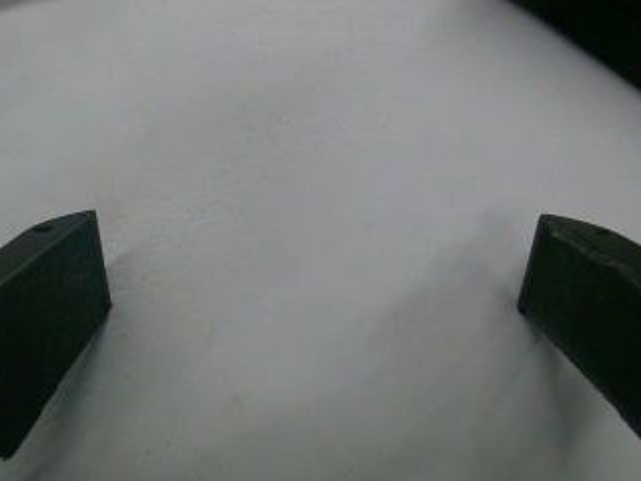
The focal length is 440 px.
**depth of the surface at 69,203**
102 millimeters, roughly.

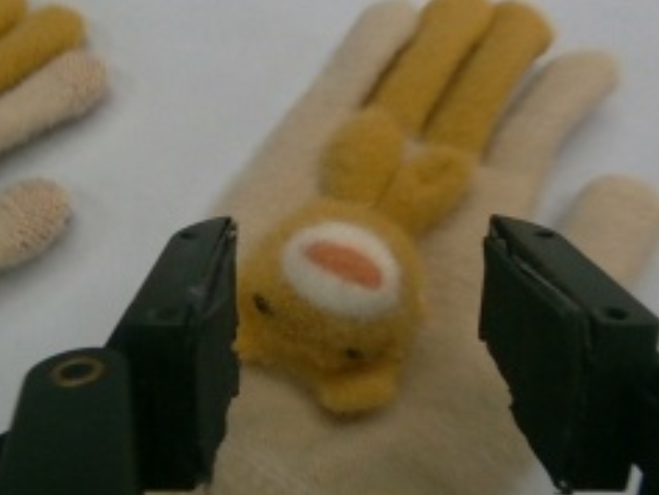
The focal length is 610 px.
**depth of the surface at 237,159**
170 millimeters, roughly.

